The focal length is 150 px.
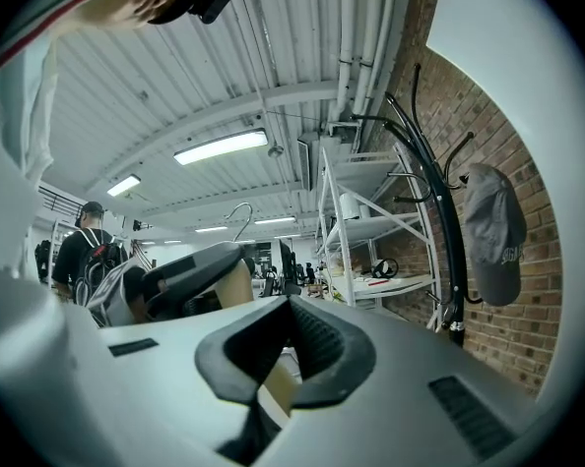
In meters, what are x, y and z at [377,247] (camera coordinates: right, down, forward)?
(1.061, 0.180, 1.718)

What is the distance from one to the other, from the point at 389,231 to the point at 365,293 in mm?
815

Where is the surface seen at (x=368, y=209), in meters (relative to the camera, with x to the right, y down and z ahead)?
(0.721, -0.217, 1.308)

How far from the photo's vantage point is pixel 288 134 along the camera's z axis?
1.801 meters

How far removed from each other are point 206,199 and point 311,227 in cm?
300.4

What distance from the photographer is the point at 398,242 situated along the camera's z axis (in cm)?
126.8

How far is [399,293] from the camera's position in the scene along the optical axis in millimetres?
712

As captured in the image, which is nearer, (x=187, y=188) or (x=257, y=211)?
(x=187, y=188)

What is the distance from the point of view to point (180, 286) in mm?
110

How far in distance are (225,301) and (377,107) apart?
1864 mm

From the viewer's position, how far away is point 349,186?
1.304m

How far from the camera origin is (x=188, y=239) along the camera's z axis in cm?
467.5

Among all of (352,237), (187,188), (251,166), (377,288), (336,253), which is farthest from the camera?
(187,188)

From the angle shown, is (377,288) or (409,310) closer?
(377,288)

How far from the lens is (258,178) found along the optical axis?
2827 millimetres

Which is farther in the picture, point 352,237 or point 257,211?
point 257,211

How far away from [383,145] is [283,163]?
1678 millimetres

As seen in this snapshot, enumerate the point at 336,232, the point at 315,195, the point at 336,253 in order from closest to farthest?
1. the point at 336,232
2. the point at 336,253
3. the point at 315,195

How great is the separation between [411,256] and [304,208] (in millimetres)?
3672

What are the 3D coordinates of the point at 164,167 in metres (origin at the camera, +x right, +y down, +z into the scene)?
(-2.272, -1.152, 1.998)

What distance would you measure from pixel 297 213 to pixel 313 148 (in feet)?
8.843

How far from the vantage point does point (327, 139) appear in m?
1.523

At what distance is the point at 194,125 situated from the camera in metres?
1.247
